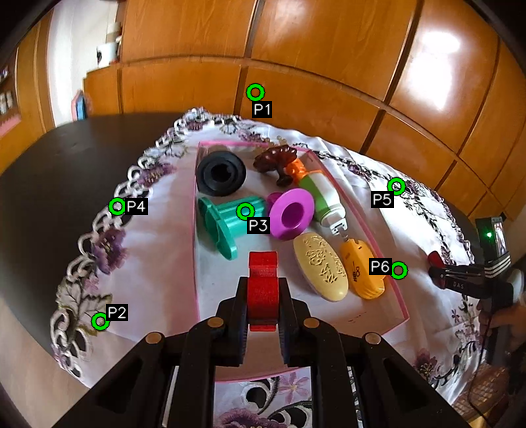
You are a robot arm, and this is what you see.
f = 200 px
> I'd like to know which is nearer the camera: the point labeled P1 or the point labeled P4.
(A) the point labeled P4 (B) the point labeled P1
A
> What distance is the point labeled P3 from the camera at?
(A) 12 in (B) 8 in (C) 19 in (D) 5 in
B
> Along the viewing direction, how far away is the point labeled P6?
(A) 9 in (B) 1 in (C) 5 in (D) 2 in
A
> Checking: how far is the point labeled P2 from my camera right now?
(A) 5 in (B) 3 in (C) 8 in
A
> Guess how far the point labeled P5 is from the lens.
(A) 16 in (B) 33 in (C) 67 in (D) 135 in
A
